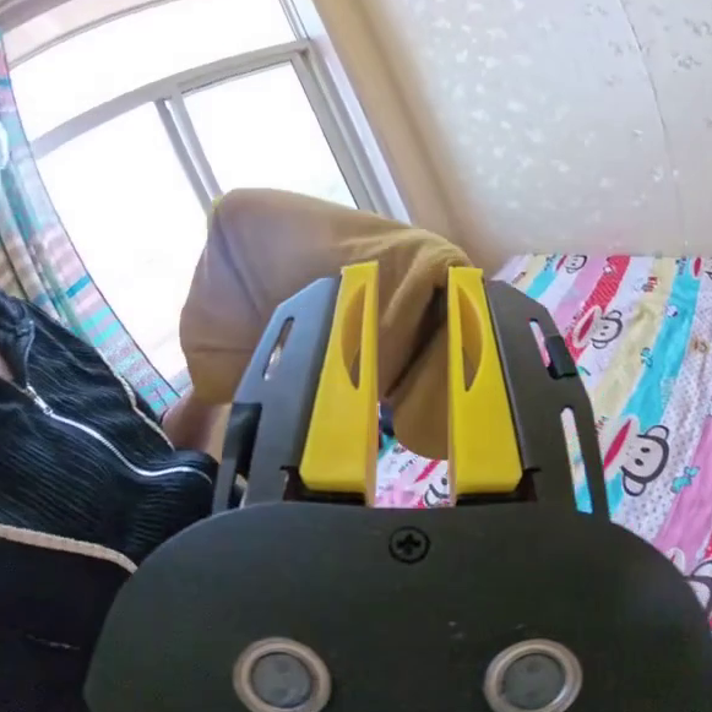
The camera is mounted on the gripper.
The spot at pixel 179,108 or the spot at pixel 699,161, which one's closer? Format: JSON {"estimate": "spot at pixel 699,161"}
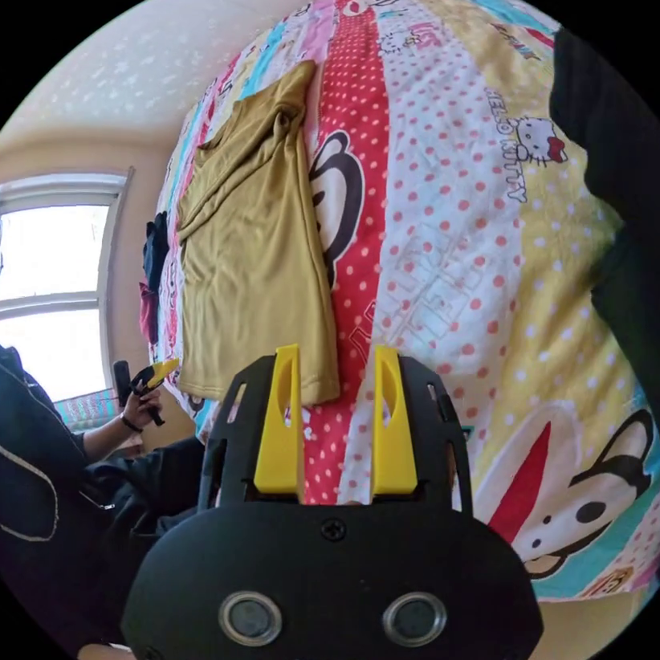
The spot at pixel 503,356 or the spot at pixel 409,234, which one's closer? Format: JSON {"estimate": "spot at pixel 503,356"}
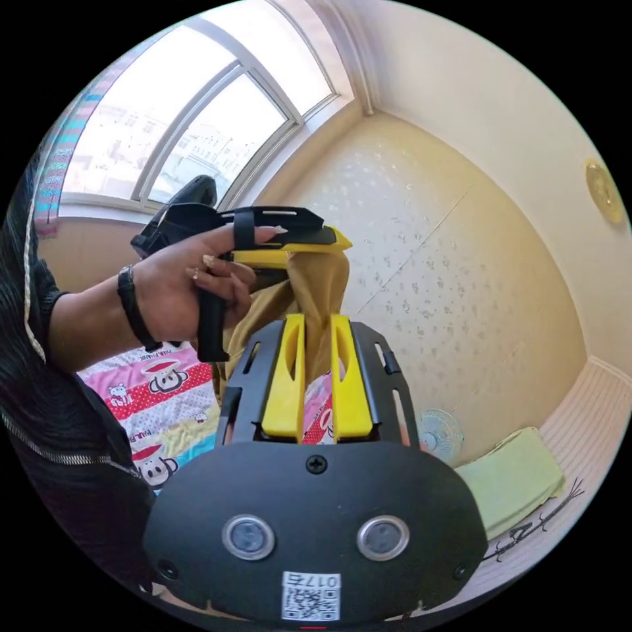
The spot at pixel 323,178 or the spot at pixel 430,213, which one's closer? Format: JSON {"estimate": "spot at pixel 430,213"}
